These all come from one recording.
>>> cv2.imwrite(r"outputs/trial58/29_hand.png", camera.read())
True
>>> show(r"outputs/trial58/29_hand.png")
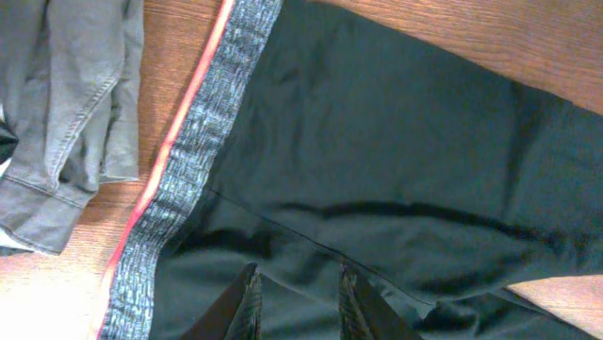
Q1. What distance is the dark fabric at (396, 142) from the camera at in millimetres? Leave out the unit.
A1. 288

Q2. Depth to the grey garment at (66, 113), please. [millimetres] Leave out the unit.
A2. 203

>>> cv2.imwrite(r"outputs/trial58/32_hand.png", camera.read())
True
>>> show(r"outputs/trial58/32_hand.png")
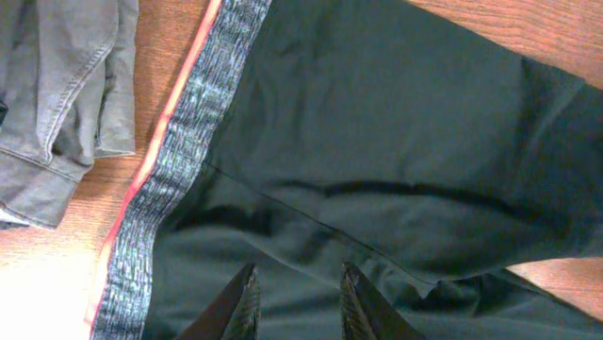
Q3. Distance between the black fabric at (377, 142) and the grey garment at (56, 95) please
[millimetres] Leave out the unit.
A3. 241

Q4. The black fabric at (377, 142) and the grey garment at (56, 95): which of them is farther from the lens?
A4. black fabric

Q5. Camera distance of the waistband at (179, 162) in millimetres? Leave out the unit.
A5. 251

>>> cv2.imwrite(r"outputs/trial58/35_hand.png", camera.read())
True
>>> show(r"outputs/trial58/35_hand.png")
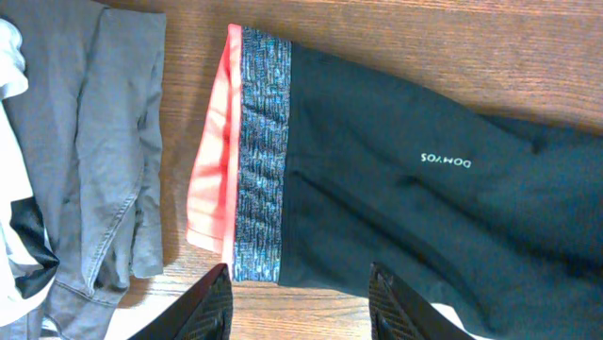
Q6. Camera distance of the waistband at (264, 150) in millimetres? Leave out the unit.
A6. 246

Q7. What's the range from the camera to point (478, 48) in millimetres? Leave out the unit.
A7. 258

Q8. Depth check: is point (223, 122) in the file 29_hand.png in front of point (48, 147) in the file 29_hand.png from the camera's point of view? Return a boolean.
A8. false

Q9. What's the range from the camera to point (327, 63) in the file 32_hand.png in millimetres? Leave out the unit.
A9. 265

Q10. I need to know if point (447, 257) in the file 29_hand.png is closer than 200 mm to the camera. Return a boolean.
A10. false

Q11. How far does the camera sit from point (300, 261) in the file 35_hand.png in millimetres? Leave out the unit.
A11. 254

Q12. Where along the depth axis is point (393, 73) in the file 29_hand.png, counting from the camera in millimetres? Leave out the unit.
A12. 286

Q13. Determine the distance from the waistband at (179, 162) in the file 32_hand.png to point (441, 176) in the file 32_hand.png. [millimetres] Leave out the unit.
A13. 236

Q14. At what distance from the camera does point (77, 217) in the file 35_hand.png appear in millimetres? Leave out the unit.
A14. 236

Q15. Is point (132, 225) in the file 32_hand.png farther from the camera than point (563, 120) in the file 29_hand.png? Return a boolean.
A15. false

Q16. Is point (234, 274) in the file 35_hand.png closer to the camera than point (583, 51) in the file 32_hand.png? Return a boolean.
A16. true

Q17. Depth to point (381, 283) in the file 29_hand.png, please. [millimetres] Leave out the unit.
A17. 282

